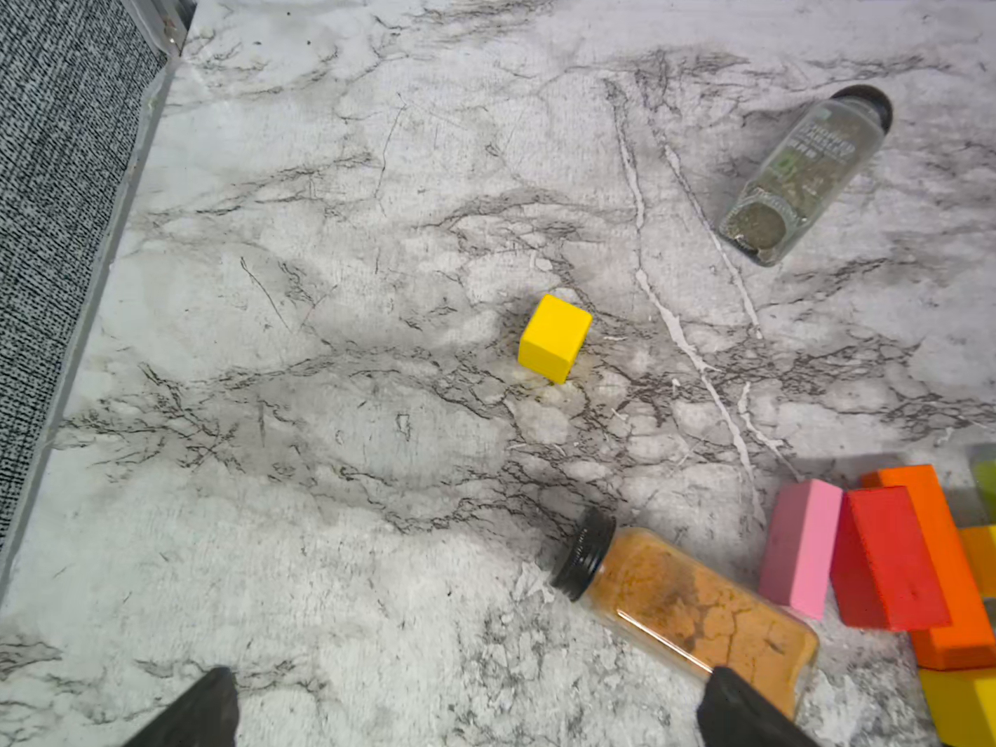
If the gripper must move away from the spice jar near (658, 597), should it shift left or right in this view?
left
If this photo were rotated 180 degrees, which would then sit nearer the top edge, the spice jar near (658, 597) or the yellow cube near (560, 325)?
the spice jar
